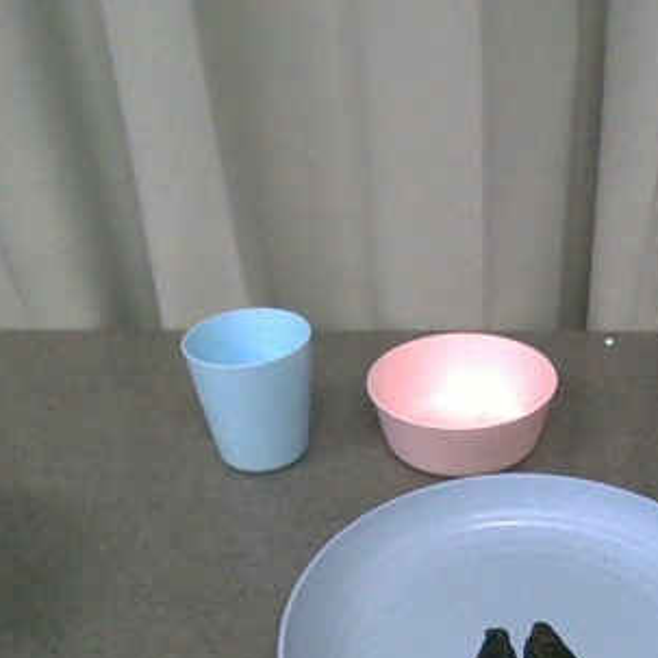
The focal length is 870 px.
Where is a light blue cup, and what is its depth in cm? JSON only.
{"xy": [266, 424], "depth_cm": 52.0}
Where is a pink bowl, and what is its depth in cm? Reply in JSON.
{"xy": [459, 400], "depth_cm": 59.7}
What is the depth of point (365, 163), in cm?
64.6
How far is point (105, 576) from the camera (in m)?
0.468
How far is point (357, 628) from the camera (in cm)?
41.8
